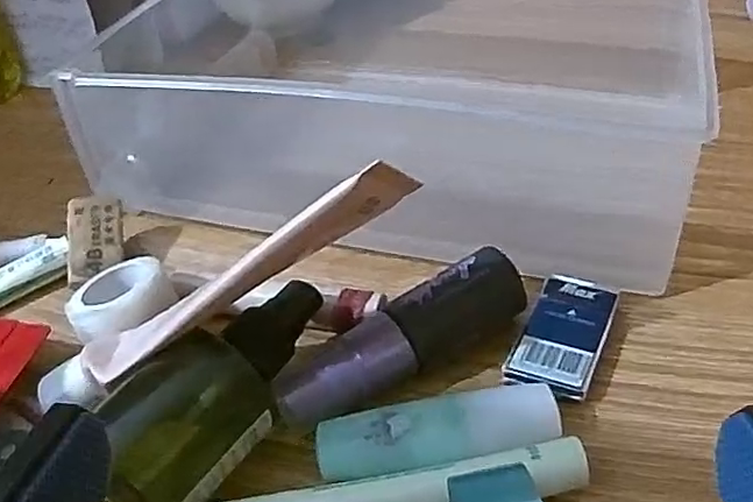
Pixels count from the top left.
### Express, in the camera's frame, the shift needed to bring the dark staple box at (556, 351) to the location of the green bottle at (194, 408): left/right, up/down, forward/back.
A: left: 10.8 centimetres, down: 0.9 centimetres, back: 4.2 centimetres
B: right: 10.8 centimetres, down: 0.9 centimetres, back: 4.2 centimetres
A

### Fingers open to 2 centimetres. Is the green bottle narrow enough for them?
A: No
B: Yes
A

